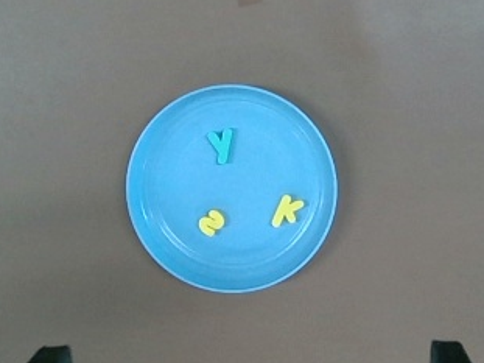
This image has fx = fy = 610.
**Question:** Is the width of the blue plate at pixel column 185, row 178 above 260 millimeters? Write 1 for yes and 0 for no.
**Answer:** 0

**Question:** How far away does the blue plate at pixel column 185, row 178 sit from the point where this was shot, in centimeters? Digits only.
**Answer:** 58.3

